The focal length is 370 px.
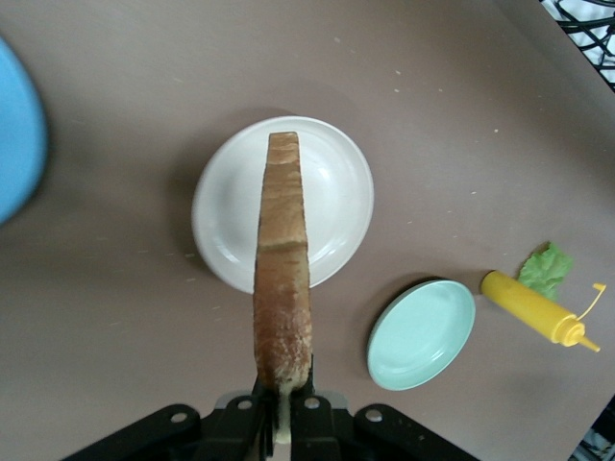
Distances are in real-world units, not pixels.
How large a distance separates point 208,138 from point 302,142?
95 millimetres

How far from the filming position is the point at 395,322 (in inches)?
22.29

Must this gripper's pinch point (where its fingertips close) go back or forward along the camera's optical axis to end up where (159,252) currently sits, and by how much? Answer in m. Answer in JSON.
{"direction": "forward", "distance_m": 0.214}

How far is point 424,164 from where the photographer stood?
48.0cm

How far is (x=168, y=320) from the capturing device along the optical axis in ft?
1.351

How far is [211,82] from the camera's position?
33.9 cm

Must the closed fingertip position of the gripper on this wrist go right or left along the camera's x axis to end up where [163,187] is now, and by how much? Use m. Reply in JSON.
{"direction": "left", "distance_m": 0.130}

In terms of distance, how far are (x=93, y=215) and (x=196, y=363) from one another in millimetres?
215

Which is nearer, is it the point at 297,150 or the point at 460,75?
the point at 297,150

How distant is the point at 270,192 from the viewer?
14.6 centimetres

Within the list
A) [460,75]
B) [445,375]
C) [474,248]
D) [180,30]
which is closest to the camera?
[180,30]

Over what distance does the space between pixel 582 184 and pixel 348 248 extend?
0.482 metres

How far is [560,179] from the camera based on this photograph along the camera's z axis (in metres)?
0.612

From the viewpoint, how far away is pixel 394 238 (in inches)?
19.97

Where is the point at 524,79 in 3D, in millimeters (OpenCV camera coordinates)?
(286, -209, 495)

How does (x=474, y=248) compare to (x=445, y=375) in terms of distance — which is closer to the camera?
(x=474, y=248)

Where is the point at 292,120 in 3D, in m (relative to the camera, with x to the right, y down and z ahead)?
(-0.017, -0.110, 0.359)

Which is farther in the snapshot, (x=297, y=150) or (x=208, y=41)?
(x=208, y=41)

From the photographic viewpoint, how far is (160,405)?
0.451 meters

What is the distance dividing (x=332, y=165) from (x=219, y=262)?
163 mm

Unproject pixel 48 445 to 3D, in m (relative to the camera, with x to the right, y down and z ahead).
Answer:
(-0.289, 0.232, 0.407)

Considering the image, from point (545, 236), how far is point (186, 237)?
610 millimetres

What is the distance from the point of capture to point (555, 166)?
0.595 m

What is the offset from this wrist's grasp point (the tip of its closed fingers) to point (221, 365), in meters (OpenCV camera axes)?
(-0.102, 0.102, 0.302)

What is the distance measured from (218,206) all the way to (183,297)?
11.3 centimetres

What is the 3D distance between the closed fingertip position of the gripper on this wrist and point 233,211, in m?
0.250

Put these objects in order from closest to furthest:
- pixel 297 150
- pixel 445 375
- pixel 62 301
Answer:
pixel 297 150
pixel 62 301
pixel 445 375
